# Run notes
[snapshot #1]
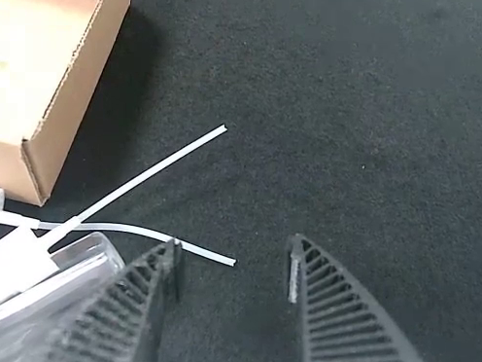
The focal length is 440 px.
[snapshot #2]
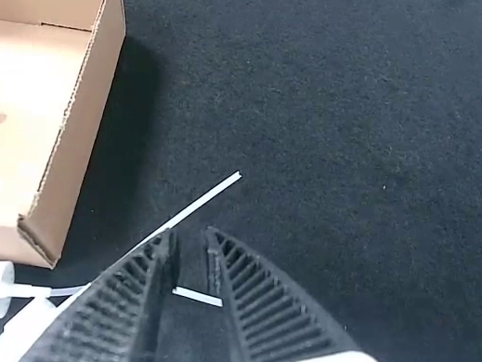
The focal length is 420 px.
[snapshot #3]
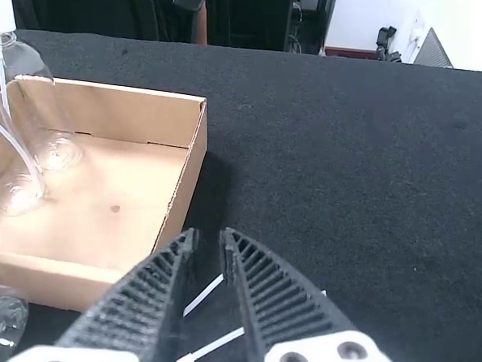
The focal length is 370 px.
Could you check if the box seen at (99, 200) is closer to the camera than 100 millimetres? No.
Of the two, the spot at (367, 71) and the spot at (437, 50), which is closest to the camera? The spot at (367, 71).
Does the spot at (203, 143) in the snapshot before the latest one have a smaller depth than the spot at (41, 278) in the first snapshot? No.
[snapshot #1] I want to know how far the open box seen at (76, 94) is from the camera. 201 millimetres.
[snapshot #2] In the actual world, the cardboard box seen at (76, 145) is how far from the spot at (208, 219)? 69 millimetres.
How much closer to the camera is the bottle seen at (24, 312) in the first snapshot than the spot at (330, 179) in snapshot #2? 45 millimetres.
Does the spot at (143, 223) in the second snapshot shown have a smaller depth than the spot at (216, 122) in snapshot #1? Yes.
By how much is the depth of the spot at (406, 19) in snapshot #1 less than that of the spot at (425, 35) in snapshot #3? 916 millimetres.
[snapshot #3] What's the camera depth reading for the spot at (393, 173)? 290 millimetres.
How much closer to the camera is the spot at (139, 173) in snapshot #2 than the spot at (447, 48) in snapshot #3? 847 millimetres.
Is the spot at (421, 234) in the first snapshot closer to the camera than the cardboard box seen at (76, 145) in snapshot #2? No.
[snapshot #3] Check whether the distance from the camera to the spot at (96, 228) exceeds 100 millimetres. Yes.
